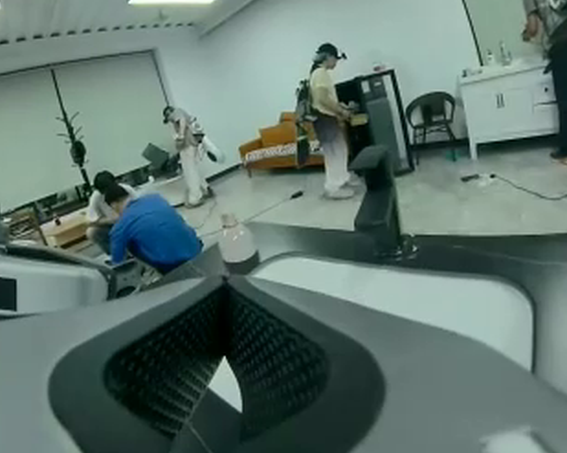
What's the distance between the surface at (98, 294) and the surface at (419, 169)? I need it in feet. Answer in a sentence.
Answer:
The vector from the surface at (98, 294) to the surface at (419, 169) has a length of 9.9 feet.
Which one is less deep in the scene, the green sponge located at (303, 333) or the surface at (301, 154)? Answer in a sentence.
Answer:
No green sponge in view, so I can't say.
